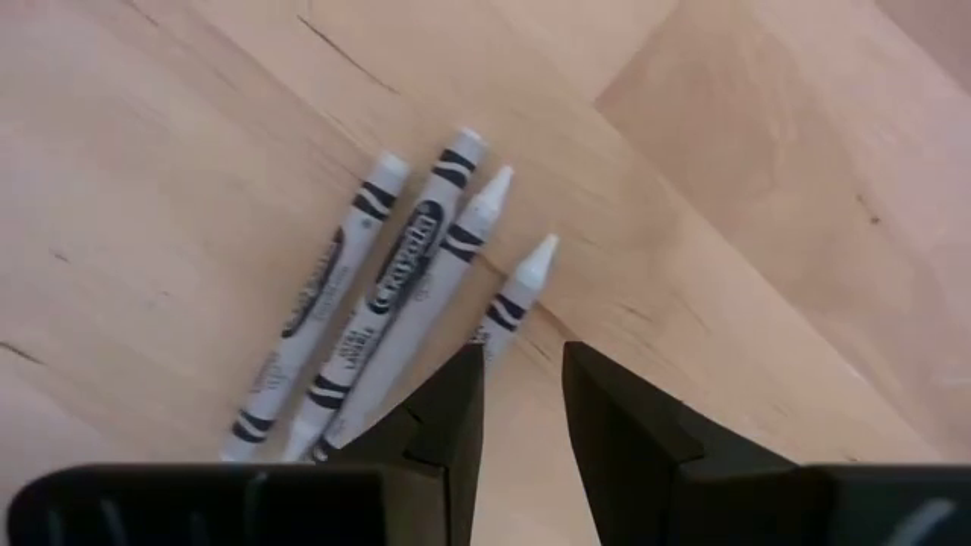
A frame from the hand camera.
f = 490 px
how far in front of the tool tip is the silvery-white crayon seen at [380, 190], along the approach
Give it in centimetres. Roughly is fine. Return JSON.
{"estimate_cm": 2}
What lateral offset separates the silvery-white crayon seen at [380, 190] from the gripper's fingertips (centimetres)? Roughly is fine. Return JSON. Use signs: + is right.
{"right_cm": -4}
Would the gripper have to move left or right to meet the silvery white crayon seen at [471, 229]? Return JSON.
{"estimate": "left"}
